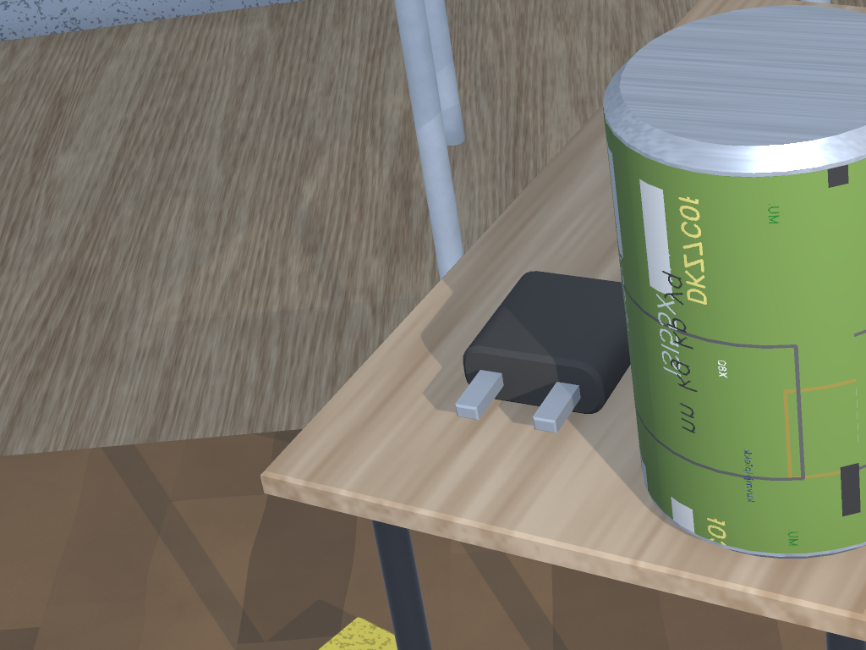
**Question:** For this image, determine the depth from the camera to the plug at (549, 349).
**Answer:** ~0.54 m.

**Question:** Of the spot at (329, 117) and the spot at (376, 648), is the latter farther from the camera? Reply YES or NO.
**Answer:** NO.

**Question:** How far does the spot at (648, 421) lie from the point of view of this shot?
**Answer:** ~0.49 m.

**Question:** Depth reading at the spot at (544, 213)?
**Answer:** ~0.63 m.

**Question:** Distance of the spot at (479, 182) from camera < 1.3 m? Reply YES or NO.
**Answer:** NO.

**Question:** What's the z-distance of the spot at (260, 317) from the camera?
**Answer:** ~2.21 m.

